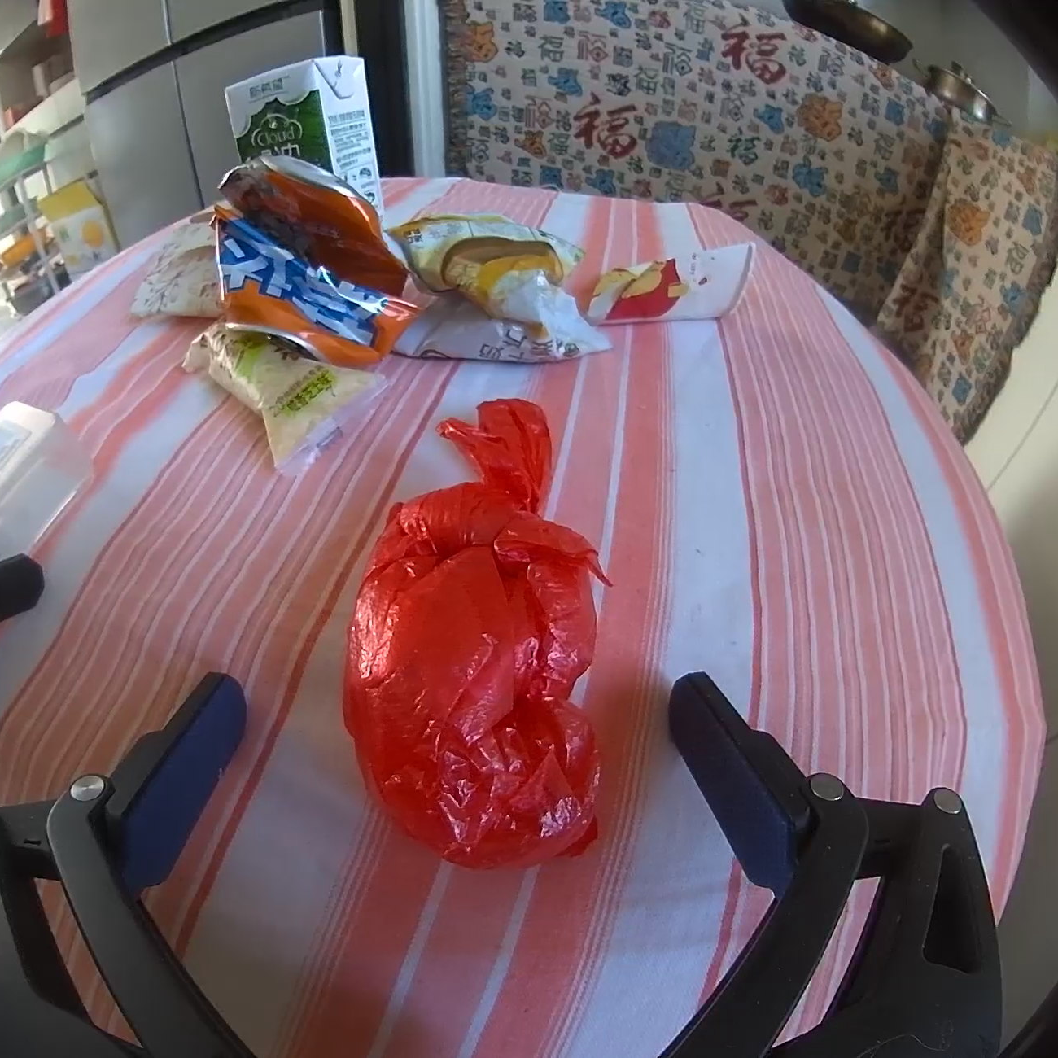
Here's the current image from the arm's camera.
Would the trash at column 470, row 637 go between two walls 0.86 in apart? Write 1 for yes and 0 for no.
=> 0
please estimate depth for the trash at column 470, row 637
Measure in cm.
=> 8.2
